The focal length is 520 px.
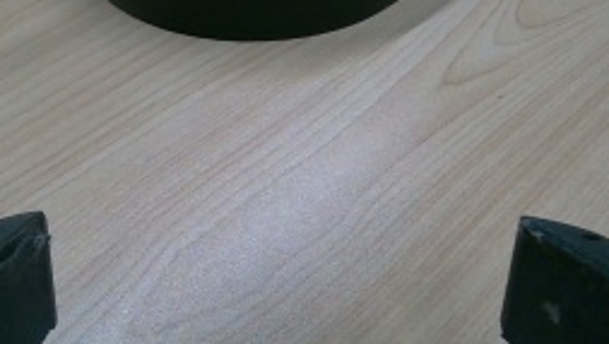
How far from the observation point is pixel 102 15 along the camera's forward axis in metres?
0.195

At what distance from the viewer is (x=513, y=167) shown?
0.166 meters

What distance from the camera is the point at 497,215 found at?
6.06 inches

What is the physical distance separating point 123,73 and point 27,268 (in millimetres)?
112

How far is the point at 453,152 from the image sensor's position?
0.167m

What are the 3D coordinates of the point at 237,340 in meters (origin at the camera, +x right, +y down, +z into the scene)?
(-0.016, 0.041, 0.123)

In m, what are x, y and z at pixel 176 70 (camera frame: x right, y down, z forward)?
(-0.044, -0.035, 0.179)

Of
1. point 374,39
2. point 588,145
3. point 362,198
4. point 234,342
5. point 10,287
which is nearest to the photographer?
point 10,287

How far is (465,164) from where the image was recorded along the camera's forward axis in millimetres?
165

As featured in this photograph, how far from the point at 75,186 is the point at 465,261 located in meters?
0.111

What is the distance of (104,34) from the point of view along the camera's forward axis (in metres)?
0.188

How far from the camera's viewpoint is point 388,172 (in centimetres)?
16.0

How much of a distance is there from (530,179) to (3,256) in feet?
0.470

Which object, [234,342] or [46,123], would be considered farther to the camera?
[46,123]

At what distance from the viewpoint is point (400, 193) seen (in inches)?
6.12

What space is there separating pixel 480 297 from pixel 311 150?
0.062 meters

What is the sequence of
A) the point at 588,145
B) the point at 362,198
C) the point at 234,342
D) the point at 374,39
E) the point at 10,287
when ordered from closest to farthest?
the point at 10,287 < the point at 234,342 < the point at 362,198 < the point at 588,145 < the point at 374,39

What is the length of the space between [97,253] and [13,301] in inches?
2.38

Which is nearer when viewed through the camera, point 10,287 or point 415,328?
point 10,287

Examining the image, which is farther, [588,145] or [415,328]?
[588,145]

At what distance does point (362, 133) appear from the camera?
0.169 m

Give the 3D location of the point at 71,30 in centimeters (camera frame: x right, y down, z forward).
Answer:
(-8.7, -5.3, 18.9)

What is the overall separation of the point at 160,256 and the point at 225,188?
0.028 metres
